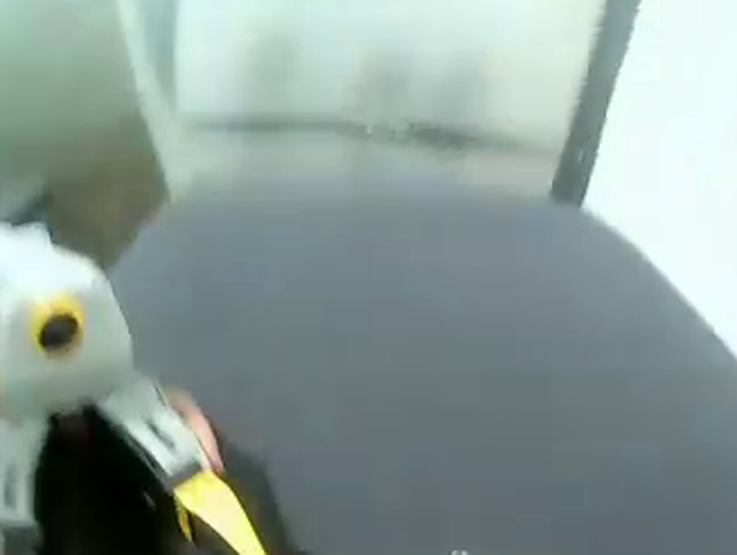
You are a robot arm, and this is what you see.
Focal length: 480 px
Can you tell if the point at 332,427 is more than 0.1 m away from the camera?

Yes

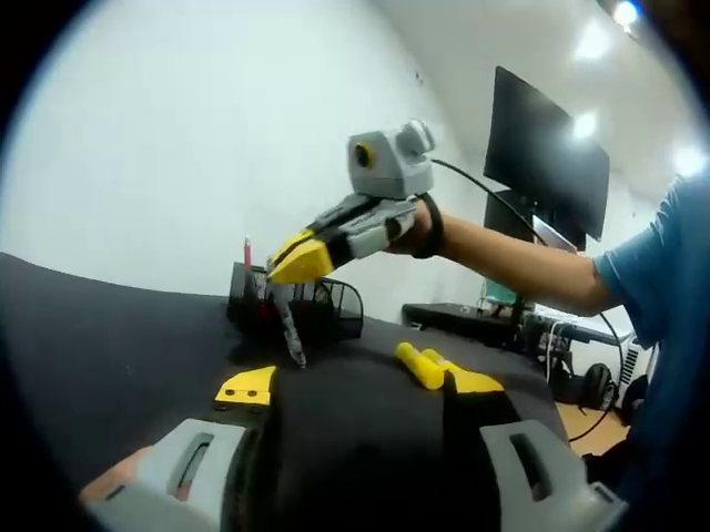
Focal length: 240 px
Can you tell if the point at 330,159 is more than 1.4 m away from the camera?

No

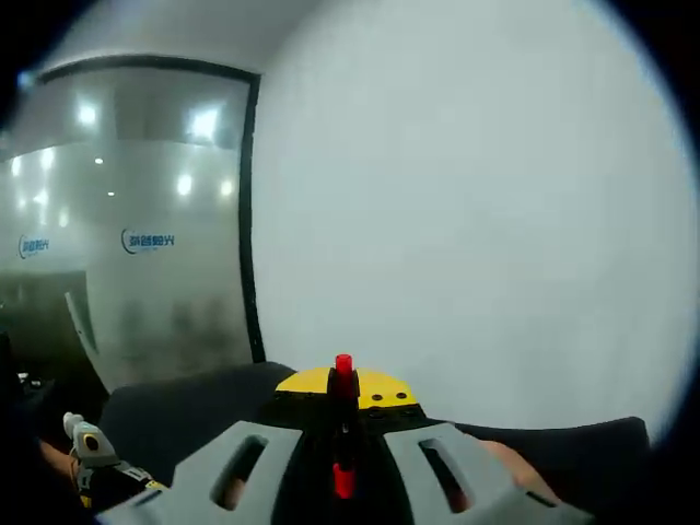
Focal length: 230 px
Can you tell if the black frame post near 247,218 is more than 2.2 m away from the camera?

No

